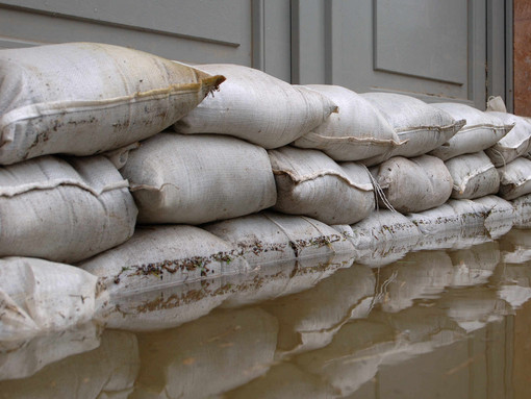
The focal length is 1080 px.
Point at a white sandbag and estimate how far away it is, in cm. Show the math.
Position in the image: (163, 258)
Opposite edges: (80, 267), (238, 252)
Size in pixels = √((238 − 80)² + (267 − 252)²) = 159 px
True size ≈ 38.0 cm
Distance = focal length × true size / size in pixels = 1080 × 38.0 / 159 = 258.1 cm
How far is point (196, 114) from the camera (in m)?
2.71
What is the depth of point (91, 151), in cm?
247.9
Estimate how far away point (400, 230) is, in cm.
344.1
